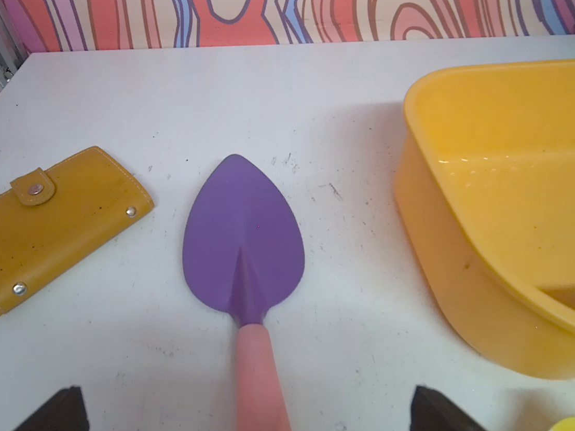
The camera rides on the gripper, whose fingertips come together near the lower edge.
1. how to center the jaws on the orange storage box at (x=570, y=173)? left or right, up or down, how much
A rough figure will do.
22 cm right; 0 cm up
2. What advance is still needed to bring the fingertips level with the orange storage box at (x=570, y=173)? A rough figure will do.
around 16 cm
